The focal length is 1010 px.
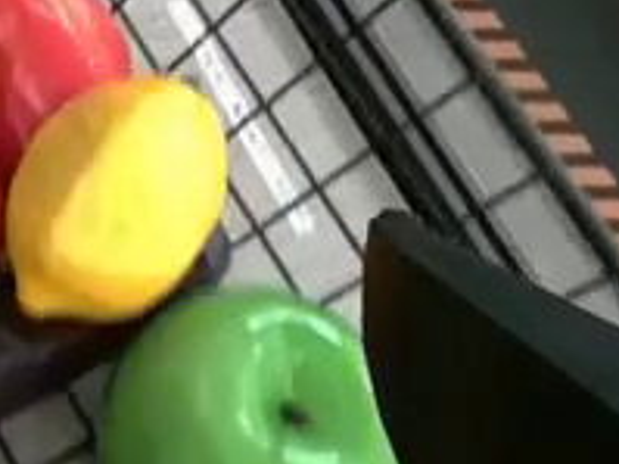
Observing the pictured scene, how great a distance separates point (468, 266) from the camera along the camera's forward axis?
0.098 meters

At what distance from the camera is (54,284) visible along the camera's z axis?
9.55 inches

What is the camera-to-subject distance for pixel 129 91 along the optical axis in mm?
254

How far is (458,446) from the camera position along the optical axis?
9.3 cm

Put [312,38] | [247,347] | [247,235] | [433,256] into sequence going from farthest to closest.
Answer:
[312,38], [247,235], [247,347], [433,256]

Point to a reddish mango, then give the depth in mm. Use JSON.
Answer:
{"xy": [4, 7], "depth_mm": 267}

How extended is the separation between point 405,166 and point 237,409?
0.552 ft

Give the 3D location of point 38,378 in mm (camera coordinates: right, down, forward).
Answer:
(-73, 40, 272)

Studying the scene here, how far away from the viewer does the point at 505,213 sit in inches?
16.11

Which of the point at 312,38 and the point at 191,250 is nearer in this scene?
the point at 191,250

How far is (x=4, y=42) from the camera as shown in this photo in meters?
0.263

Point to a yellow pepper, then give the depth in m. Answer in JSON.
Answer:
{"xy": [116, 194], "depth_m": 0.242}

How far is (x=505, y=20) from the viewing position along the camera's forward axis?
6.052 feet

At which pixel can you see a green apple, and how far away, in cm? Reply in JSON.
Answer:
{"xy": [256, 449], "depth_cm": 24.8}

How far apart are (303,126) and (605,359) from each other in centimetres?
31.2

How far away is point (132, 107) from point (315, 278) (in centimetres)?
13.1

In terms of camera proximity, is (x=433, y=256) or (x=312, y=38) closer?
(x=433, y=256)

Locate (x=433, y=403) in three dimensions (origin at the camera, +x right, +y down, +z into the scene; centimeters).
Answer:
(1.0, 1.5, 9.6)

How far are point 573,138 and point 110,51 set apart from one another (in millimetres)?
1596

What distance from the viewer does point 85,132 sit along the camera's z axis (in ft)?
0.808
